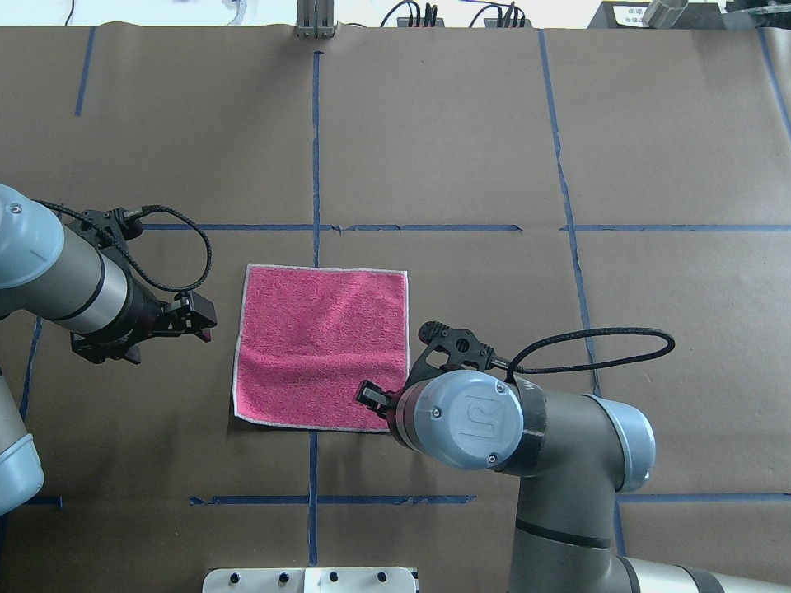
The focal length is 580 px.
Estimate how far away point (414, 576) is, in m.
0.717
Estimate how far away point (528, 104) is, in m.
0.984
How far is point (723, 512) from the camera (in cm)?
75.8
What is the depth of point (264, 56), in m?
1.018
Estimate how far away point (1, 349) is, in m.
0.822
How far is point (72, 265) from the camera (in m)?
0.455
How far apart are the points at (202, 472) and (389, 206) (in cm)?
48.1
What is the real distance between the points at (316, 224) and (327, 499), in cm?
40.5
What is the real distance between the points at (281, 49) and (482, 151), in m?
0.398
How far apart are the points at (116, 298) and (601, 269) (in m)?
0.702
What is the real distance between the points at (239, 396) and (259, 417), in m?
0.041
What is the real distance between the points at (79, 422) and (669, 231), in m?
0.920
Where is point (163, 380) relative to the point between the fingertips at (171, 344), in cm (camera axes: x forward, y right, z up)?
10.9, -4.1, -6.0
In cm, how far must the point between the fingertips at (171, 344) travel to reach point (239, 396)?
13.8
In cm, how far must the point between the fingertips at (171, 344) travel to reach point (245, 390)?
14.3
